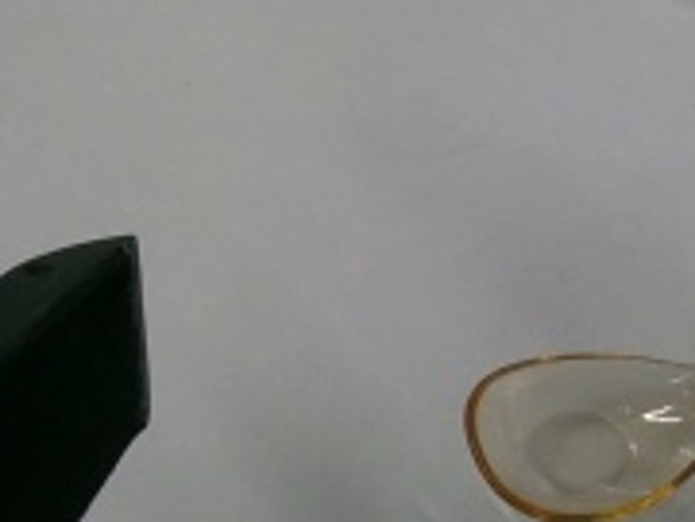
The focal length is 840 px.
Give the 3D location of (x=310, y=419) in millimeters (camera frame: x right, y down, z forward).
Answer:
(-6, 26, 145)

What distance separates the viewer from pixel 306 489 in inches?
5.44

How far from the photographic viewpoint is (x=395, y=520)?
0.132 m

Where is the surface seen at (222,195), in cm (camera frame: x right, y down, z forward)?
(-2.6, -1.4, 18.0)

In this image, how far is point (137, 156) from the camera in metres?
0.191

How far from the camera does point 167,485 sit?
0.143 meters

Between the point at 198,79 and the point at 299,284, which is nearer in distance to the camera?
the point at 299,284

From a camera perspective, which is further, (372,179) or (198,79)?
(198,79)

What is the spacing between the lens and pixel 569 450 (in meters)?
0.132

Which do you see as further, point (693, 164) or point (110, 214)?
point (110, 214)

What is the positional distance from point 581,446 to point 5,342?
3.63 inches

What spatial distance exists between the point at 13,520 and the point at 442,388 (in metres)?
0.086

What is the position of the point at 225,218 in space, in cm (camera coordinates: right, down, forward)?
(-2.4, -0.9, 17.6)

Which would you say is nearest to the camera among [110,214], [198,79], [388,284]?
[388,284]

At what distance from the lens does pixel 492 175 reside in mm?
169

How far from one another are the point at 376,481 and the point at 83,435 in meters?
0.068

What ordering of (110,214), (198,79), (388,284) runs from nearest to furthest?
(388,284)
(110,214)
(198,79)

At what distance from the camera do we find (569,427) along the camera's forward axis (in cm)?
13.4

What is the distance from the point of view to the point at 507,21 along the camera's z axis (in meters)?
0.196

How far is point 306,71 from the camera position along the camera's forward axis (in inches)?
7.81

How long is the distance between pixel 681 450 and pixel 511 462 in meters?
0.026

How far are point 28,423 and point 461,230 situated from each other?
0.346 ft

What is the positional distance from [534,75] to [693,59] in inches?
1.40
